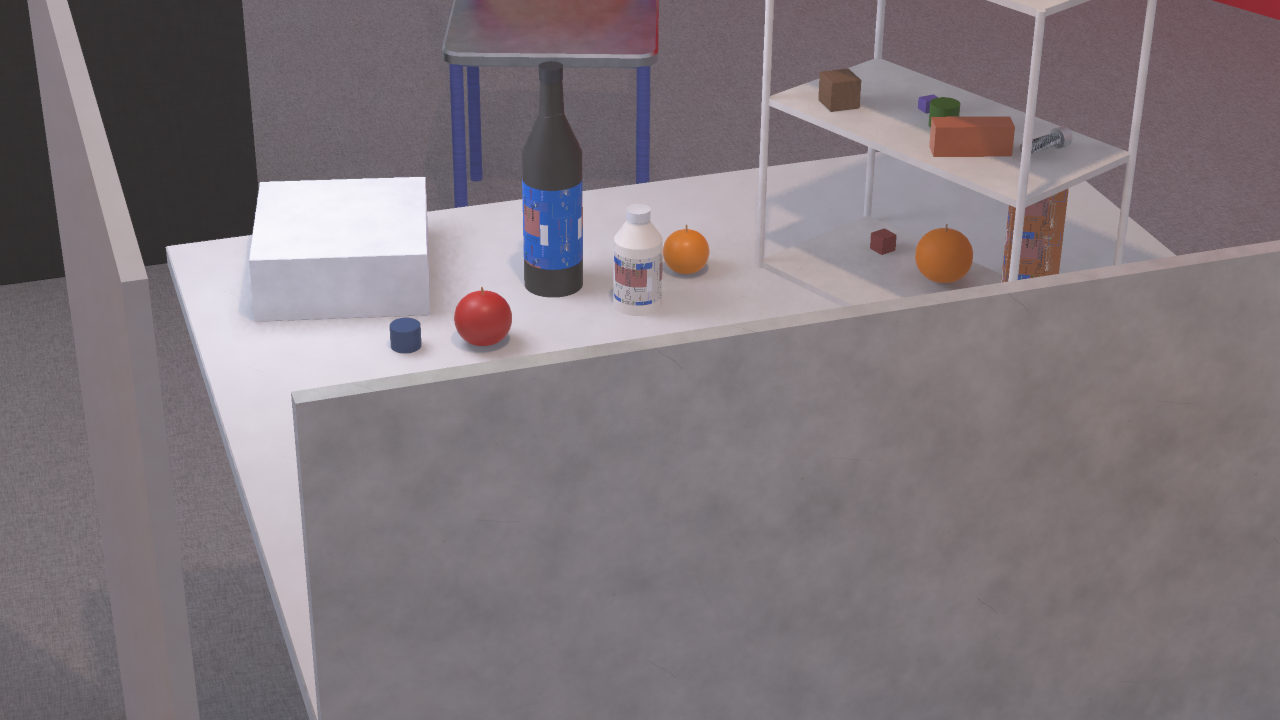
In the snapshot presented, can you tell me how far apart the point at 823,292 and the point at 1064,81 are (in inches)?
113.73

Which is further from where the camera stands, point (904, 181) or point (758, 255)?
point (904, 181)

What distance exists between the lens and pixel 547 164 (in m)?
2.670

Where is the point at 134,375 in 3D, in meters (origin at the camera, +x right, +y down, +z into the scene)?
(-0.390, 0.012, 1.668)

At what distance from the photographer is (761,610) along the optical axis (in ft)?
6.508

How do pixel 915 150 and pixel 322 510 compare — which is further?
pixel 915 150

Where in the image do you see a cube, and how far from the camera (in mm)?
(839, 90), 2673 mm

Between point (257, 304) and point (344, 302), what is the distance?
0.107 metres

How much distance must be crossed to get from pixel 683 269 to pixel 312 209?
1.590 feet

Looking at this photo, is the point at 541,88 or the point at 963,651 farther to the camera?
the point at 541,88

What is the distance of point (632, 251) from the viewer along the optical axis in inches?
105.35

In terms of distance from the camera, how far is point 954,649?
6.841ft

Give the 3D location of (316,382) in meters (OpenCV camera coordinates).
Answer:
(-0.385, 0.027, 2.568)

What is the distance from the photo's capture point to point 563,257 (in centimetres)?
273.6

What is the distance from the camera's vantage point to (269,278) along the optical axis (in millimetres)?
2670

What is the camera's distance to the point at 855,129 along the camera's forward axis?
8.656ft

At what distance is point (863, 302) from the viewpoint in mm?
2737

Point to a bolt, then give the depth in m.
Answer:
(1052, 139), 2.576 m

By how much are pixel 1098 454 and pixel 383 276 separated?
1.016m
